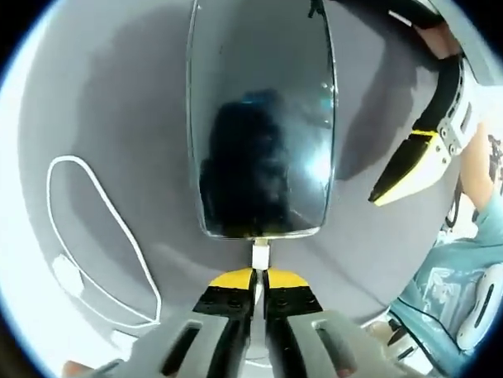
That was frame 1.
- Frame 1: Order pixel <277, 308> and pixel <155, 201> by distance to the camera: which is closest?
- pixel <277, 308>
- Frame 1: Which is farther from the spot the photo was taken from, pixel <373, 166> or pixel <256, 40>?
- pixel <373, 166>
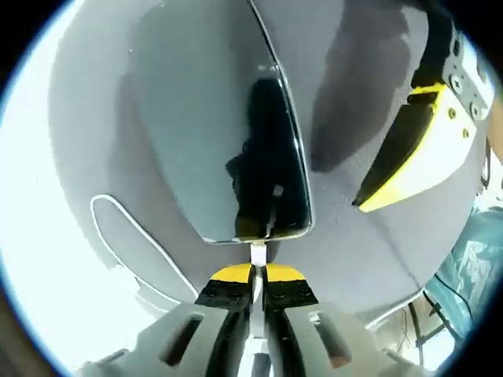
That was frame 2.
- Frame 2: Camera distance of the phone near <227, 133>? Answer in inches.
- 2.9 inches
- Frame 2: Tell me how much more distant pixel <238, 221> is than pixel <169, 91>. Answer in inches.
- 1.0 inches
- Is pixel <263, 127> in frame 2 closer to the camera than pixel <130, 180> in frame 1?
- yep
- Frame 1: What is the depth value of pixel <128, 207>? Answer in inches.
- 4.0 inches
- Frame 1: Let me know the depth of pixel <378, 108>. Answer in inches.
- 3.3 inches
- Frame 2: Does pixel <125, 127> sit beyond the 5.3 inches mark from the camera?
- nope
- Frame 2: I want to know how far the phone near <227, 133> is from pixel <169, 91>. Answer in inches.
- 1.6 inches
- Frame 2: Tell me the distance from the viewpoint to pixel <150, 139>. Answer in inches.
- 3.3 inches
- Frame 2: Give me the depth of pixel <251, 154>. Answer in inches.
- 3.0 inches
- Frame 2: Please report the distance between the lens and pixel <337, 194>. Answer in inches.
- 3.3 inches
